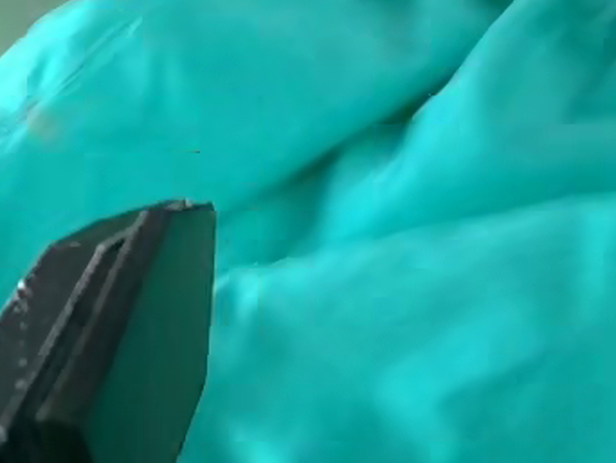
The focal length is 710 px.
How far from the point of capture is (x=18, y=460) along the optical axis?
0.196 feet

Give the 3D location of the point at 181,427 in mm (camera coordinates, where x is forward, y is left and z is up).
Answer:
(87, 15, -23)

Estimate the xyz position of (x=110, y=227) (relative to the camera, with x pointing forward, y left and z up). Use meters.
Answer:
(0.080, 0.021, 0.001)

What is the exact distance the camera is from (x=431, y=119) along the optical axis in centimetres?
19.8

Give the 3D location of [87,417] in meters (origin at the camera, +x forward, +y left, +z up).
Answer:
(0.061, 0.018, -0.015)

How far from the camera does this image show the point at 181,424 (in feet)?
0.284

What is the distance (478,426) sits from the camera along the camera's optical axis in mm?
134

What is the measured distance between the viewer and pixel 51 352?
0.064m

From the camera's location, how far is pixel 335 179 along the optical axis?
0.195m

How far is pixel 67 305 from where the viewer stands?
68 millimetres

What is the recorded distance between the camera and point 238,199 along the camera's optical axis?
0.613 ft

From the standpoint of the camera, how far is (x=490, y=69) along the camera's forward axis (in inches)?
8.16
